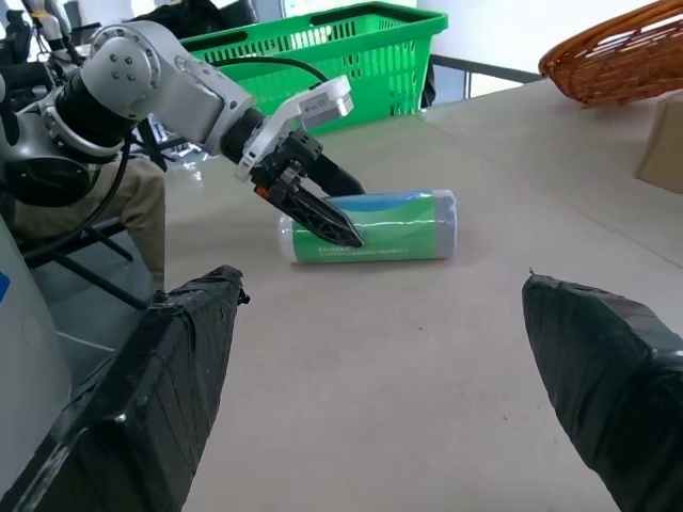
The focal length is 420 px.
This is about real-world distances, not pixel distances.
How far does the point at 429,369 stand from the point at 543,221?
20.0 cm

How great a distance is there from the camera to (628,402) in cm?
6.4

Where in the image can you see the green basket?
[320,44]

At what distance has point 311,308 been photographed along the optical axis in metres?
0.329

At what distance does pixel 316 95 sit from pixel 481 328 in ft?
0.689

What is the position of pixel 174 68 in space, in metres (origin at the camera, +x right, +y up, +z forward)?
(-0.119, 0.139, 0.311)

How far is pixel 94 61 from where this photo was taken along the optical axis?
311 millimetres

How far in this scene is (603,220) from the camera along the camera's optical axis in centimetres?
37.2

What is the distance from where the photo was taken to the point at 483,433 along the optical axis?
23.1 centimetres

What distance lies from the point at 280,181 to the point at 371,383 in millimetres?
164

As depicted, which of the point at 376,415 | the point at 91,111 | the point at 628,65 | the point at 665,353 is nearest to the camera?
the point at 665,353

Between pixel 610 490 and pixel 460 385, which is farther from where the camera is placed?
pixel 460 385

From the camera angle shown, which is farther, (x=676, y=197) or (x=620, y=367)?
(x=676, y=197)

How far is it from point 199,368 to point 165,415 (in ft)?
0.044

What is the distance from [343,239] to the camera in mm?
341

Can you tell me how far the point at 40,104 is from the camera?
344 mm

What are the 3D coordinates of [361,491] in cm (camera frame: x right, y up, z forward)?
(1.4, -12.1, 21.5)

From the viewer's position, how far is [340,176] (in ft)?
1.292
